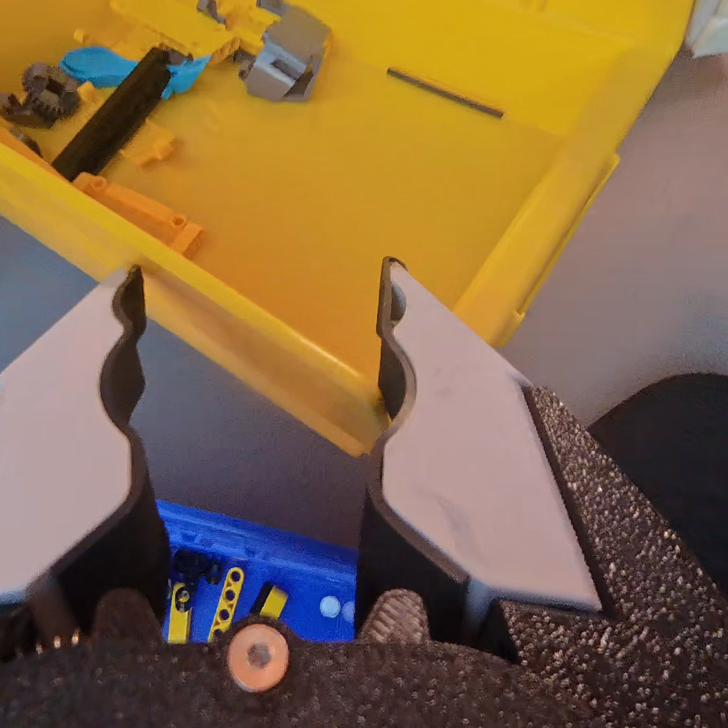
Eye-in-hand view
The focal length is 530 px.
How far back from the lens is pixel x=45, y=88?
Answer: 239 mm
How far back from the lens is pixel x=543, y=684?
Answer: 57 mm
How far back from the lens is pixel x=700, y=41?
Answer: 217 mm
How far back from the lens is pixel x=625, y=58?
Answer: 219 mm
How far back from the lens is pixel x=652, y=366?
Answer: 312 mm
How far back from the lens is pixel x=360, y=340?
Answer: 219 mm
